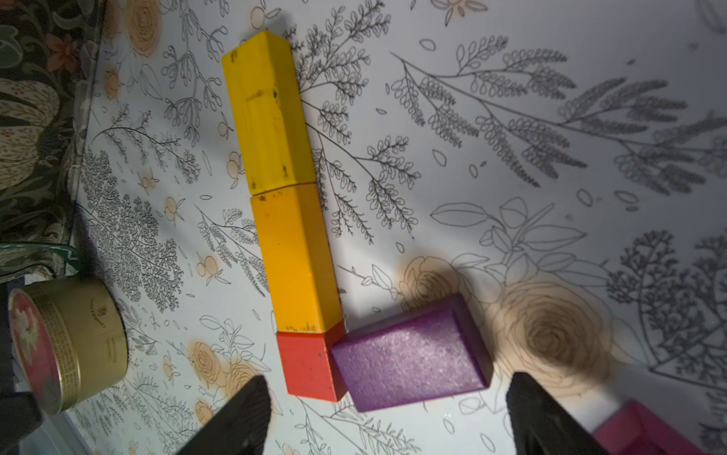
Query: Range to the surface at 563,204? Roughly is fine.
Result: 0.09 meters
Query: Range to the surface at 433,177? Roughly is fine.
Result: 0.11 meters
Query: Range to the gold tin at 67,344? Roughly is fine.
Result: 0.24 meters
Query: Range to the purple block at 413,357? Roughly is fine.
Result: 0.11 meters
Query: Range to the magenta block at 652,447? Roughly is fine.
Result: 0.08 meters
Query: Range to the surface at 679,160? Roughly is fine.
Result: 0.08 meters
